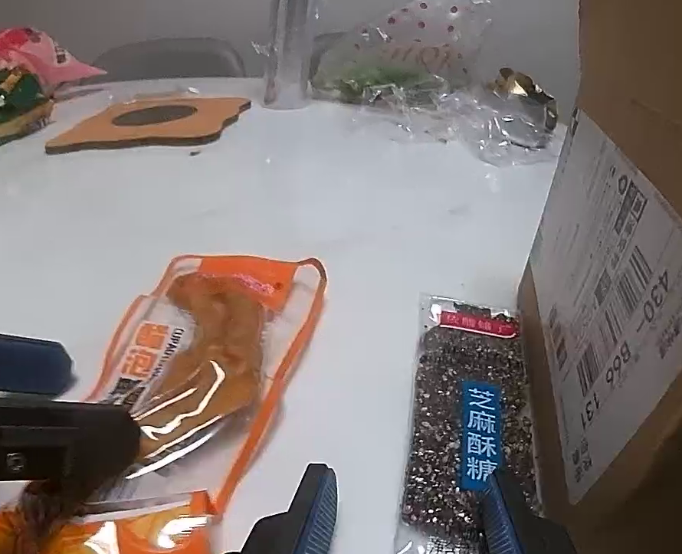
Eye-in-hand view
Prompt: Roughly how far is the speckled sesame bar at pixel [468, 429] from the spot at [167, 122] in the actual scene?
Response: Straight line: 16.5 inches.

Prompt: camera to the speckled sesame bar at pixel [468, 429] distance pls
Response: The depth is 5.2 inches.

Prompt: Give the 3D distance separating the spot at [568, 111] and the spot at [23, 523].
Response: approx 50.3 inches

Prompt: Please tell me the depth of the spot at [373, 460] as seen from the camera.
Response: About 5.3 inches from the camera.

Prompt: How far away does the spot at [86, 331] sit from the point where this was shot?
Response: I'd say 6.9 inches.

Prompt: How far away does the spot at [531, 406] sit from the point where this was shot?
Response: The camera is 5.8 inches from the spot at [531, 406].

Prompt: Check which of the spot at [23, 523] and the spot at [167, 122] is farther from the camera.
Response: It's the spot at [167, 122].

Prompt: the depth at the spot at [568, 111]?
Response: Somewhere near 41.9 inches.

